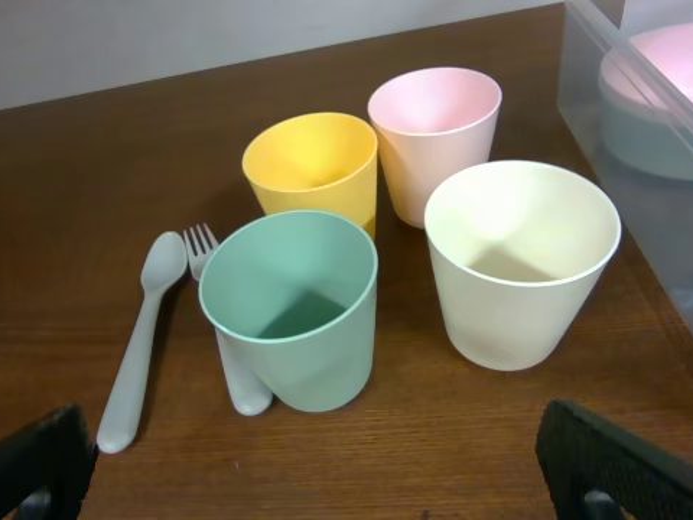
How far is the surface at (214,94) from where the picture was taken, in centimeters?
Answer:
52.1
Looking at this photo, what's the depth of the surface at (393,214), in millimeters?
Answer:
338
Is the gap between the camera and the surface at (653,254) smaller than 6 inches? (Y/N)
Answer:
N.
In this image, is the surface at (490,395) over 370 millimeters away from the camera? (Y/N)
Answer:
N.
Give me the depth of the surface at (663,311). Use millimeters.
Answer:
255
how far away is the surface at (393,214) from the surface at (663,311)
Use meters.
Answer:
0.169
